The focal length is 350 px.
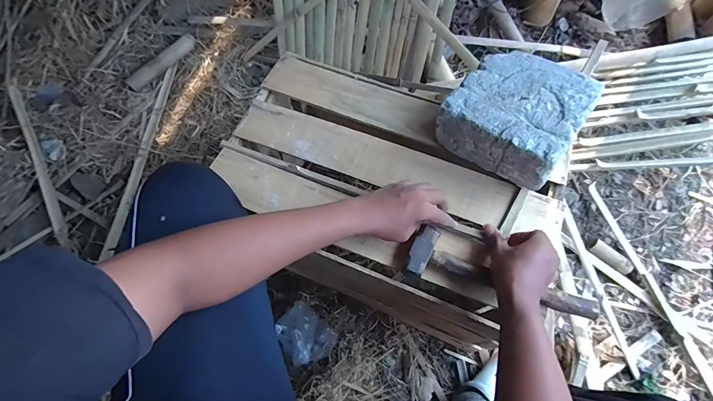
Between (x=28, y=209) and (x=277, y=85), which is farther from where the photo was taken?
(x=28, y=209)

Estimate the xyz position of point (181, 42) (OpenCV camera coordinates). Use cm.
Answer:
(-53.2, -48.2, 106.8)

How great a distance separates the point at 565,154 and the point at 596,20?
79.8 cm

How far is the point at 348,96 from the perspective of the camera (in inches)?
26.79

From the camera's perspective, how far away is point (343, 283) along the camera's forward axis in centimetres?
84.9

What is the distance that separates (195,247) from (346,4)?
808mm

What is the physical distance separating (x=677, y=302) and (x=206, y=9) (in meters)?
1.536

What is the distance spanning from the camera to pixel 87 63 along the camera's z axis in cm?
109.4

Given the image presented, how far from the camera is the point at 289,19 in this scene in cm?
98.0

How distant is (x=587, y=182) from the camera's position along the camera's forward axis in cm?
92.3

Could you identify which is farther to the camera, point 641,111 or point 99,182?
point 99,182

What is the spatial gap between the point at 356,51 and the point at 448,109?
55.5 cm

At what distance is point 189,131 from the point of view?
1.001 m

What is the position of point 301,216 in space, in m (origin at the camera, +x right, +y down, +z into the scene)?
(-0.069, 0.020, 0.441)

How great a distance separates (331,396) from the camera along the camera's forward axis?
0.699 m

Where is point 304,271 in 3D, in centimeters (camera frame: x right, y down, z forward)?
(-12.7, 17.5, 86.1)

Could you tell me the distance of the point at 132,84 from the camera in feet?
3.351

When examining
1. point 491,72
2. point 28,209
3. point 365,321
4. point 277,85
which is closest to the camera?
point 491,72

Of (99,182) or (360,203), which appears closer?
(360,203)

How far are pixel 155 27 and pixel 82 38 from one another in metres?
0.224

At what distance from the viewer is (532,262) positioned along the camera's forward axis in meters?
0.456

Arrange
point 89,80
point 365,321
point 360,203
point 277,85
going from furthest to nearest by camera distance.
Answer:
point 89,80 → point 365,321 → point 277,85 → point 360,203

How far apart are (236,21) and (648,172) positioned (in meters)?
1.269
